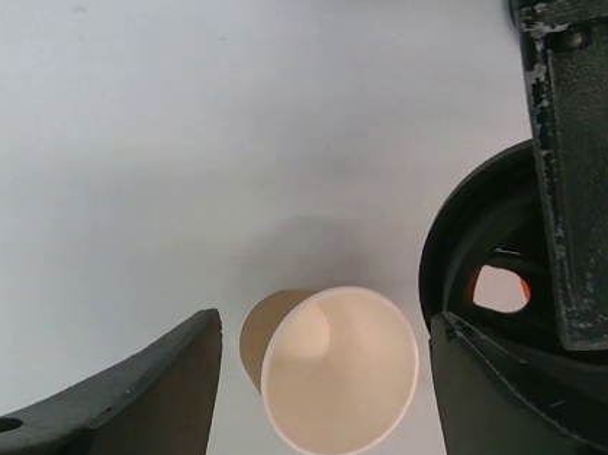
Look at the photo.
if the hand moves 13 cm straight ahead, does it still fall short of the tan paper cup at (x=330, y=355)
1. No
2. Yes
1. No
